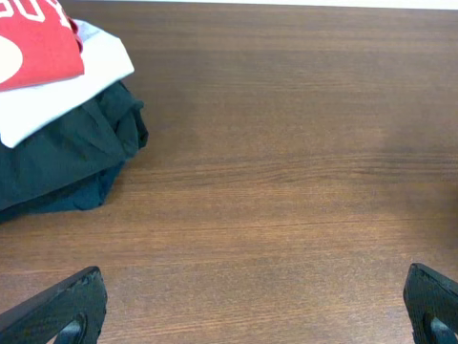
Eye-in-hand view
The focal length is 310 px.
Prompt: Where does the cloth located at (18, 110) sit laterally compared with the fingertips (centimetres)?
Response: Left by 21.4 cm

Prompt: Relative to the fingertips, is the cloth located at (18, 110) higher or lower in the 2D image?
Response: Higher

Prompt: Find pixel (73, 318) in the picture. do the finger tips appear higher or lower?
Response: Higher

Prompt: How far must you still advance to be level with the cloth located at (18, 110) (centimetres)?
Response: Roughly 20.0 cm

